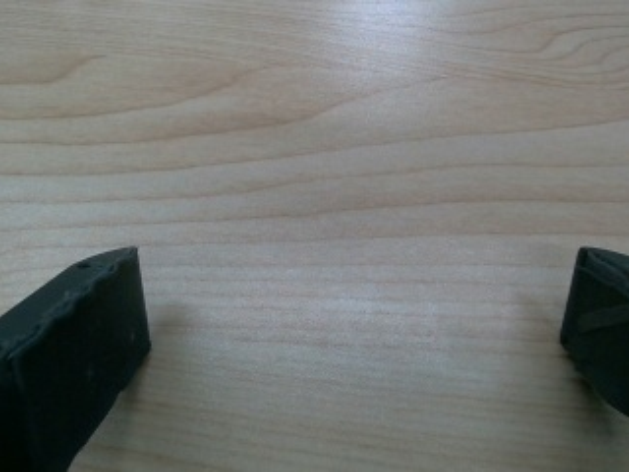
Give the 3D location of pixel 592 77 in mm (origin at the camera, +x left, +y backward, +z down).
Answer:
(-75, -114, -43)

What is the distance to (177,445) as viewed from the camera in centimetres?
7.5

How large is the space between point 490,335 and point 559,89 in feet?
0.24

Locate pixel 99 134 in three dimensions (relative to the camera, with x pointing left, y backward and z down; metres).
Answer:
(0.054, -0.108, -0.026)

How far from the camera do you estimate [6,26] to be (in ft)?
0.42

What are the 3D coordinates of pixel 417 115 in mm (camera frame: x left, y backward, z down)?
(-26, -108, -31)

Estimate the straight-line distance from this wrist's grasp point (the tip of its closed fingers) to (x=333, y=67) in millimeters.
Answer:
53

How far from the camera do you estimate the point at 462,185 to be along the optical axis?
0.10m

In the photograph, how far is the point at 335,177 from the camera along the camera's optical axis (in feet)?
0.33

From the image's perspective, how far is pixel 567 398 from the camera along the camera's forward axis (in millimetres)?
75

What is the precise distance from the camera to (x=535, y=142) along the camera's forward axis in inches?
4.06

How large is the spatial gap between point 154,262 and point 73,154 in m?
0.04

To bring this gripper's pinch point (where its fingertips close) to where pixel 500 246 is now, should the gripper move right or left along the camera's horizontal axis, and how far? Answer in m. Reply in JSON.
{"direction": "right", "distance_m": 0.030}

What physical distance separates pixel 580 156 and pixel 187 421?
0.340 ft

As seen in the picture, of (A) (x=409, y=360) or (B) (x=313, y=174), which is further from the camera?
(B) (x=313, y=174)

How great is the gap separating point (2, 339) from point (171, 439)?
3.2 centimetres

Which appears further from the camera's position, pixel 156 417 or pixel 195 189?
pixel 195 189

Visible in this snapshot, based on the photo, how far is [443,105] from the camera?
11.0 centimetres

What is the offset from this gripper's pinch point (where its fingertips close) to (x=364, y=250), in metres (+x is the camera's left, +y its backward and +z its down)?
(-0.001, 0.022, -0.003)

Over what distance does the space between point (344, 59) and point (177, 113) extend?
48mm

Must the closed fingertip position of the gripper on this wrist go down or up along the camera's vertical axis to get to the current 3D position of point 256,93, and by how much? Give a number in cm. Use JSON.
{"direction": "up", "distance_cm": 4.5}

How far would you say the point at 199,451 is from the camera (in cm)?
7.5

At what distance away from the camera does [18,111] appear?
11.2 centimetres
